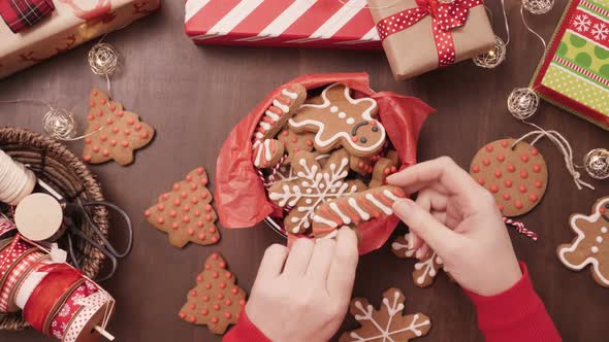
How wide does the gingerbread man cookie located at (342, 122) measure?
about 0.056 metres
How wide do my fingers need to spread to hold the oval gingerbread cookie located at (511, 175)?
about 0.075 metres
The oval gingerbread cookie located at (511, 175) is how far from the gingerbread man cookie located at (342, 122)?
about 0.186 metres
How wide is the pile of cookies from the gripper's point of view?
about 0.138 metres
